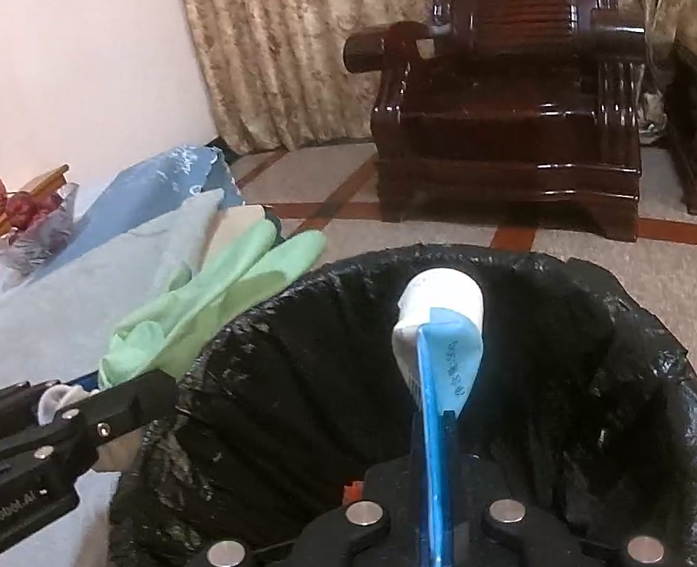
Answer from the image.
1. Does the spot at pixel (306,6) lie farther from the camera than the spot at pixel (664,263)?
Yes.
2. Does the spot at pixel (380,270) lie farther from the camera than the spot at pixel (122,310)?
No.
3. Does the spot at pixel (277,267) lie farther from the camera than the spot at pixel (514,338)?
No.
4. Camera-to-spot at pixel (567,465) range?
Close to 26.4 cm.
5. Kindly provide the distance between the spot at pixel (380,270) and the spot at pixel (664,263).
I'd say 99.4 cm.
